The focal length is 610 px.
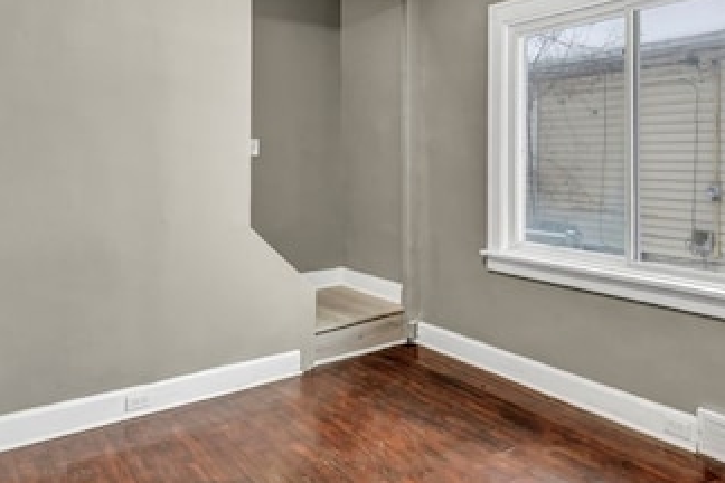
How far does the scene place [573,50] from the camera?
10.5 ft

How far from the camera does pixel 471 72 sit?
3755 millimetres

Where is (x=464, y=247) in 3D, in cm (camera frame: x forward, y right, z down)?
(392, 68, 3)

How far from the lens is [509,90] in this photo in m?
3.53

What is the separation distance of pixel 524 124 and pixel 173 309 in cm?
221

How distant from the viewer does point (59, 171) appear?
315 centimetres

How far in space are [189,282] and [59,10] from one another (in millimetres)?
1463

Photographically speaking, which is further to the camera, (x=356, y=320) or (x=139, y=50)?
(x=356, y=320)

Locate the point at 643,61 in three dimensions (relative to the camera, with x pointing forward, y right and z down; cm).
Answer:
(280, 139, -89)

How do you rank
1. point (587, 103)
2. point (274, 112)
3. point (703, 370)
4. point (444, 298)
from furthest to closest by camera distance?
point (274, 112) > point (444, 298) > point (587, 103) > point (703, 370)

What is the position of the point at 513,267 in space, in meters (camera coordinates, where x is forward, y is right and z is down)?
(3.53, 0.90, 0.15)

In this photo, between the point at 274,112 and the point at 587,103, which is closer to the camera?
the point at 587,103

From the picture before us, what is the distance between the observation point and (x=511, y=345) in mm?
3578

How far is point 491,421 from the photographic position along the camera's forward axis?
3.07 m

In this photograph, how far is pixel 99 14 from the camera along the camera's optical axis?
3171 millimetres

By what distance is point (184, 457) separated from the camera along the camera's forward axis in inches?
116

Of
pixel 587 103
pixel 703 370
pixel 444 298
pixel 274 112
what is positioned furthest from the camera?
pixel 274 112

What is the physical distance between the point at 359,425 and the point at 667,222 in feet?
5.91

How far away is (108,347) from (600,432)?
2.44m

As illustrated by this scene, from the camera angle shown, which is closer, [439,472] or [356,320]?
[439,472]

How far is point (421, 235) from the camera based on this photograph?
14.1 ft

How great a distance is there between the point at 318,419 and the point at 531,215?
64.6 inches

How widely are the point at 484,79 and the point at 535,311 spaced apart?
4.73 ft
